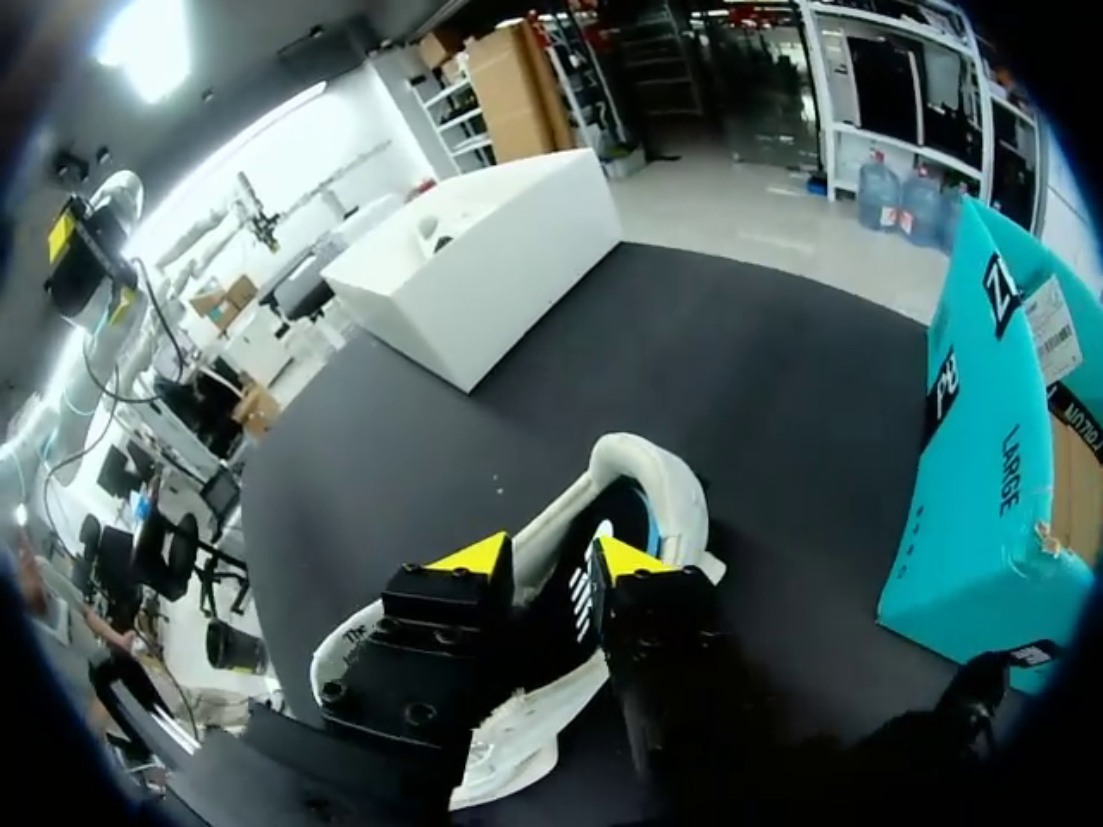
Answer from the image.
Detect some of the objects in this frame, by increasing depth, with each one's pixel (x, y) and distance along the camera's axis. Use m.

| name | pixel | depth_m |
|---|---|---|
| white box | [454, 279] | 0.310 |
| brown cardboard box | [257, 410] | 1.973 |

